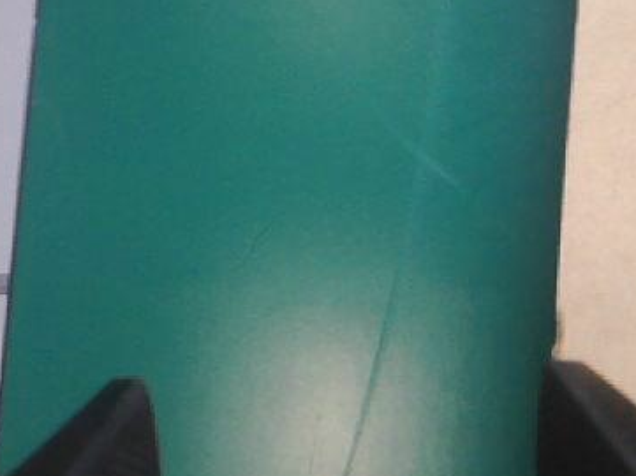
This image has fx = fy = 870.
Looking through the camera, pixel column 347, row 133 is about 34.4 centimetres away.
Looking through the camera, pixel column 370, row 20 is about 34.7 centimetres away.
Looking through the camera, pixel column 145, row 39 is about 39.1 centimetres away.
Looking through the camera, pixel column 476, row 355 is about 31.2 centimetres away.
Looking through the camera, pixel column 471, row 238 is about 31.8 centimetres away.
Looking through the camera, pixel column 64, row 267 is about 39.1 centimetres away.
